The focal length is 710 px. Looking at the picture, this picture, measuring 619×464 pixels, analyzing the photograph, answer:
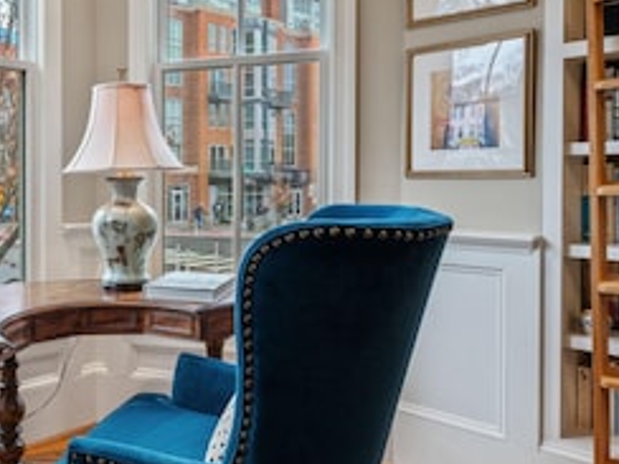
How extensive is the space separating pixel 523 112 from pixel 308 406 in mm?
1663

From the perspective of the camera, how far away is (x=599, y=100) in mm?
2414

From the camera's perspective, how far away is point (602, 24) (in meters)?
2.42

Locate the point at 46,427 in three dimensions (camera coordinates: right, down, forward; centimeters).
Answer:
(-113, 85, 294)

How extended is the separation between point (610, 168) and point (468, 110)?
0.47 meters

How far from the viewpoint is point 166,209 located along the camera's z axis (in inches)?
125

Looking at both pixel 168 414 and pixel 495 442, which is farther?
pixel 495 442

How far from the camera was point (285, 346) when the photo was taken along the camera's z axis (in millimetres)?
1256

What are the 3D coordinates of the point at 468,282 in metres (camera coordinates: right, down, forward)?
(0.52, 0.17, 2.80)

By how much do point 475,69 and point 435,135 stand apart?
26 cm

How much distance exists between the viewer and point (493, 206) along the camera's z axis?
2.75 meters

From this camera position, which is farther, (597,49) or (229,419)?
(597,49)

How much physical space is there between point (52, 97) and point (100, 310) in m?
1.17

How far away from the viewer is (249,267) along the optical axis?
1.23 metres

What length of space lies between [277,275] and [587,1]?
5.52 feet

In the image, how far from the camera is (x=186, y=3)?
309 cm

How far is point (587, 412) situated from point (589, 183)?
2.58 feet

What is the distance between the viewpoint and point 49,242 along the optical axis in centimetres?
291

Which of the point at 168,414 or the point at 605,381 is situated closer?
the point at 168,414

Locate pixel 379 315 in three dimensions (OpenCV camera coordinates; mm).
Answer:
(104, 144, 1327)

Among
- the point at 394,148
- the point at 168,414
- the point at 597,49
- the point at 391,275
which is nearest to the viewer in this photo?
the point at 391,275

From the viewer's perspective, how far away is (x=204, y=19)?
122 inches

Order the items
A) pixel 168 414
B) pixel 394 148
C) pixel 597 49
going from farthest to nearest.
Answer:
pixel 394 148
pixel 597 49
pixel 168 414
